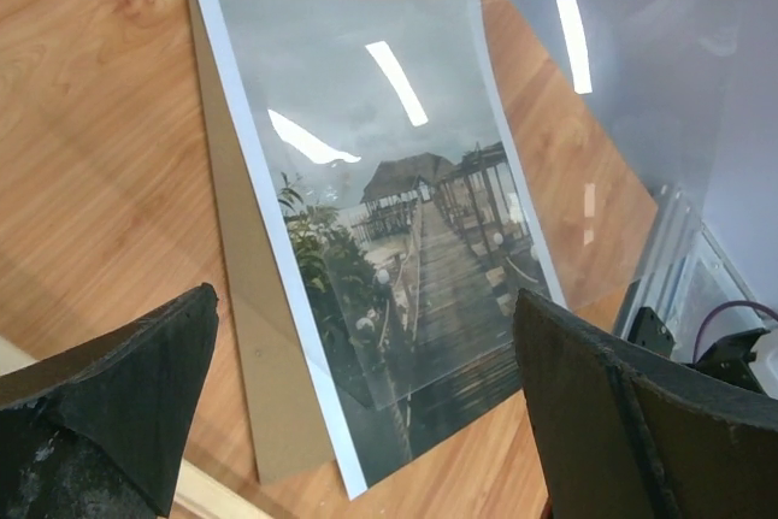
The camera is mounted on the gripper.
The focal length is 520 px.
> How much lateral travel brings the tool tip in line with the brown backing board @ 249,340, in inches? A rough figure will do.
Left 3 in.
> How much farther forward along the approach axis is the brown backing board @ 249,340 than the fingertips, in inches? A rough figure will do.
4 in.
